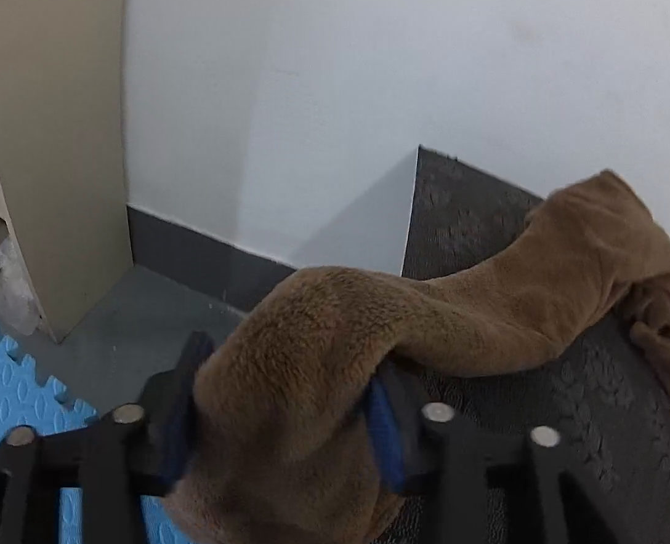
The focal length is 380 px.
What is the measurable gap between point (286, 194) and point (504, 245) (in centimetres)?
49.0

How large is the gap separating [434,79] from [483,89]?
9.1 centimetres

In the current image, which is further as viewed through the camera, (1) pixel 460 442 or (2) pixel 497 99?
(2) pixel 497 99

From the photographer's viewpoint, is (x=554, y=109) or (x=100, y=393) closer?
(x=554, y=109)

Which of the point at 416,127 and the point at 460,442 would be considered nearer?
the point at 460,442

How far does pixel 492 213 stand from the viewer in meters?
0.575

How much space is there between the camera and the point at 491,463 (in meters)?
0.071

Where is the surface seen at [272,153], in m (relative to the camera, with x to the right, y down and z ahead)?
(-0.129, -0.250, 0.770)

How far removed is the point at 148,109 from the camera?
2.542 ft

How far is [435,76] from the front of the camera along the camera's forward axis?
23.22 inches

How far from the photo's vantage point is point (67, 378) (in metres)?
0.787

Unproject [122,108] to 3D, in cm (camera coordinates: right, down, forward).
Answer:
(-53.6, -41.6, 79.8)

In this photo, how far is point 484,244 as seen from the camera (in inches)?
19.27

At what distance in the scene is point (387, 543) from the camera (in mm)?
186

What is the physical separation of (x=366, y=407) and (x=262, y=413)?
2.9 cm

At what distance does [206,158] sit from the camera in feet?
2.688

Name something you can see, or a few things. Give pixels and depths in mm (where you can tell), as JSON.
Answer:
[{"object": "table", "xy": [598, 440]}, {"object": "beige cabinet", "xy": [43, 101], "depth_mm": 551}, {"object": "garment", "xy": [301, 415], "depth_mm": 94}]

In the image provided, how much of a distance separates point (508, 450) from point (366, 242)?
77.0 centimetres
